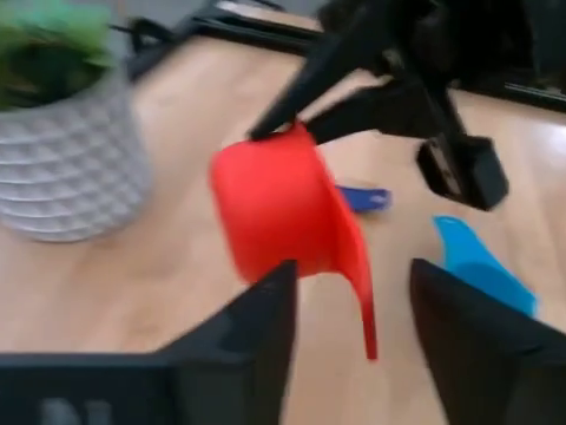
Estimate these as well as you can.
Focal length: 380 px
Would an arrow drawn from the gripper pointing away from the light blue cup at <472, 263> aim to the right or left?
left
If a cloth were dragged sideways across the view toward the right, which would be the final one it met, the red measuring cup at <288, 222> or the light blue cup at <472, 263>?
the light blue cup
